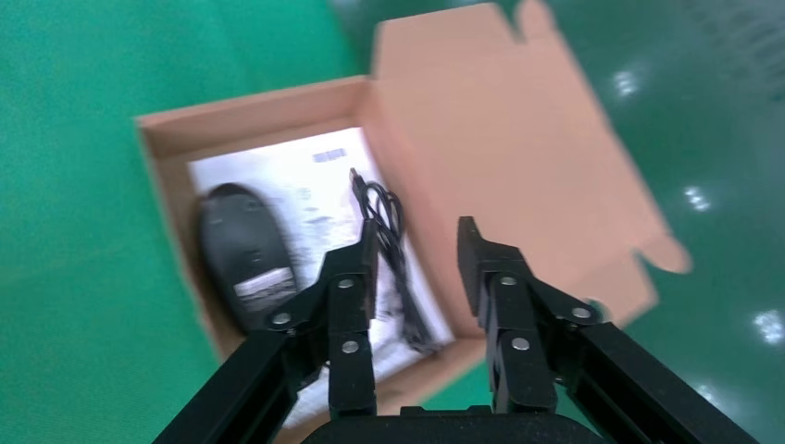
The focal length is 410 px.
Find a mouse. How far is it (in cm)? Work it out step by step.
Location: (245, 254)
Opposite edges: (208, 269), (285, 241)
Size in pixels = √((285 - 208)² + (269 - 241)²) = 82 px
True size ≈ 5.5 cm
Distance = focal length × true size / size in pixels = 410 × 5.5 / 82 = 27.5 cm
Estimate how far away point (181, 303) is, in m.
0.283
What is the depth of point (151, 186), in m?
0.301
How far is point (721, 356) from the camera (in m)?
0.461
